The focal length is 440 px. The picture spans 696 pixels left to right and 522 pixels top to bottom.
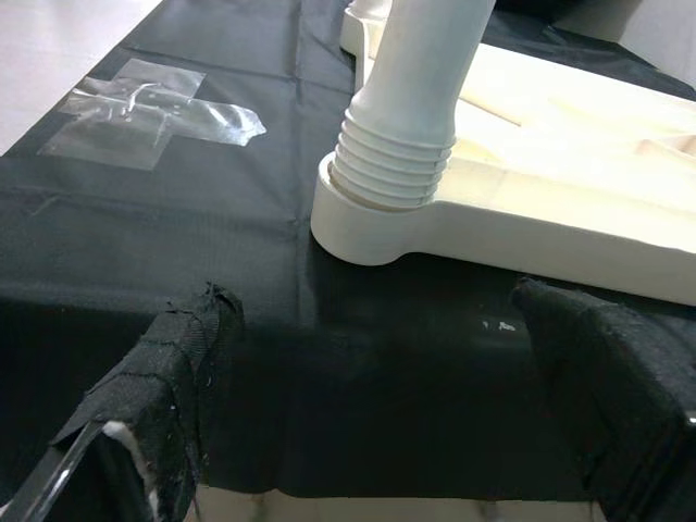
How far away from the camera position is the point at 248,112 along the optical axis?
294 mm

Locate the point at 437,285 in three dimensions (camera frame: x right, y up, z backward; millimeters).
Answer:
(39, -12, -205)

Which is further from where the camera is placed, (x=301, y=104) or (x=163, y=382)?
(x=301, y=104)

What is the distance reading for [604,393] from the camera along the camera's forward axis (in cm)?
7.1

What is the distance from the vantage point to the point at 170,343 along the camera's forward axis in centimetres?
7.0

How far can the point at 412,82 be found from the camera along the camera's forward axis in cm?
15.8

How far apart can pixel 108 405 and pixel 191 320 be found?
0.069 ft

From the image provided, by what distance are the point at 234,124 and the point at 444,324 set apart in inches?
7.28

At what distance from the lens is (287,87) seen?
0.340m

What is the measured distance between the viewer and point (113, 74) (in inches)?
11.45

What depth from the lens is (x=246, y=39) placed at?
400 mm

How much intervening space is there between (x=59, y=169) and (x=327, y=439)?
177 millimetres

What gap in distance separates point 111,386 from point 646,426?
3.00 inches

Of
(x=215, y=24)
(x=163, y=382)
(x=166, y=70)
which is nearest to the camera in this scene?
(x=163, y=382)

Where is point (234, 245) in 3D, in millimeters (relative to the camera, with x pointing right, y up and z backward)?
(-54, 7, -197)

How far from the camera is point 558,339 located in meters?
0.085

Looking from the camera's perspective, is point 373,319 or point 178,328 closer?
point 178,328

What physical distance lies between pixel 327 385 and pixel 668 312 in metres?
0.180

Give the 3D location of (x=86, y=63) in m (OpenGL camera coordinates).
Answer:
(-0.188, 0.138, -0.306)

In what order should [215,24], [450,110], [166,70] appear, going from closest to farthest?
[450,110]
[166,70]
[215,24]

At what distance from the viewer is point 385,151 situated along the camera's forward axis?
17.1 centimetres

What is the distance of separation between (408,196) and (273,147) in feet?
0.389
